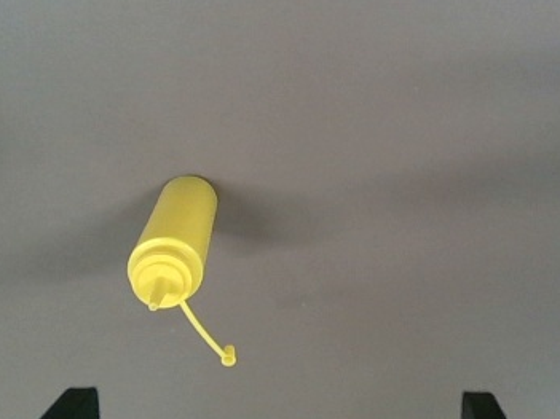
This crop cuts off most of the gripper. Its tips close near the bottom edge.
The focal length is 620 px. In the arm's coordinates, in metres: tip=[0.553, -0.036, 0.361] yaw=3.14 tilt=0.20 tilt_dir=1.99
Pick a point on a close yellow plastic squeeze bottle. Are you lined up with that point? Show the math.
Close yellow plastic squeeze bottle: pixel (168, 257)
Where the gripper would land: (270, 124)
Error right in the image ≈ -0.065 m
Error up in the image ≈ -0.046 m
Image right, in the arm's axes = (cos(yaw), sin(yaw)) = (cos(3.14), sin(3.14)) = (-1.000, 0.002)
Image up, in the arm's axes = (-sin(yaw), cos(yaw)) = (-0.002, -1.000)
Move = error right * image right + error up * image up = -0.065 * (-1.000, 0.002) + (-0.046) * (-0.002, -1.000) = (0.065, 0.046) m
Goal = tip + move = (0.553, -0.036) + (0.065, 0.046) = (0.618, 0.010) m
Distance to move = sqrt(0.065^2 + 0.046^2) = 0.080 m
Lined up (within 0.02 m)? 0.080 >= 0.02, so no
